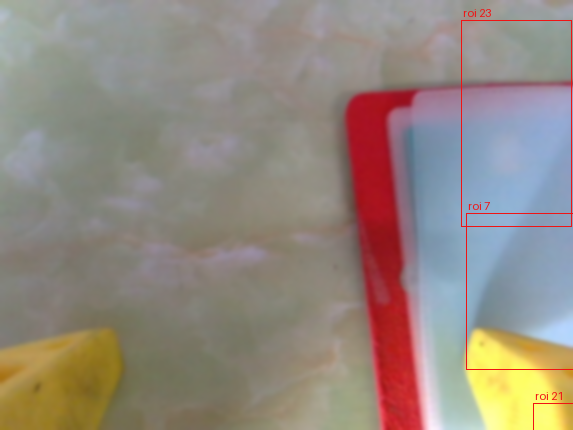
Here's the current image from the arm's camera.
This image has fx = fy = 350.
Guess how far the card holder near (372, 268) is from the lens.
10.1cm.
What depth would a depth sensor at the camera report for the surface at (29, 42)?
10.0cm.
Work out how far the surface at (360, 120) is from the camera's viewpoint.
10.5cm.
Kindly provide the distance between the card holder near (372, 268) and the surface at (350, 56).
6.5cm.
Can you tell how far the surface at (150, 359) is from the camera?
9.5cm.
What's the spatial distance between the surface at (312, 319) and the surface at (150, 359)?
4.6cm.
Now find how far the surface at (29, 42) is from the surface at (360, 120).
9.8cm.
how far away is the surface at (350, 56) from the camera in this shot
10.8cm.
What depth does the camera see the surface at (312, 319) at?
10.0cm.
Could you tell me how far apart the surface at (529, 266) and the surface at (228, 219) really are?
8.7cm.
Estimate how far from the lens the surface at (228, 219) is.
10.0cm.
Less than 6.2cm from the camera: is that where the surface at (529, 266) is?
No.
